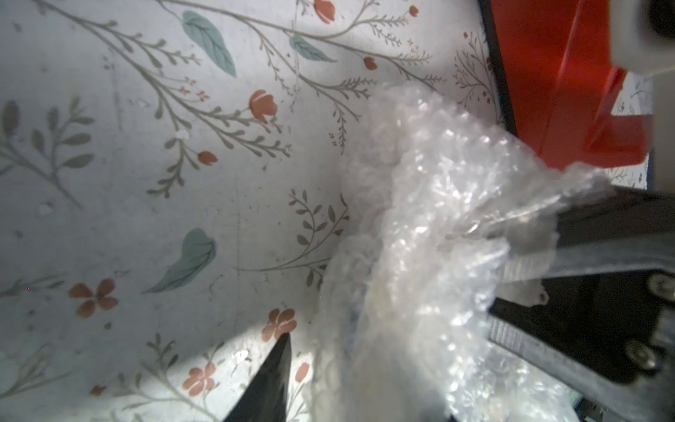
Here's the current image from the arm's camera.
Relative to the TCP, is the bubble wrap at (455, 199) off to the right?
Yes.
By how much should the gripper move forward to bring its tips level with the bubble wrap?
Approximately 0.7 cm.
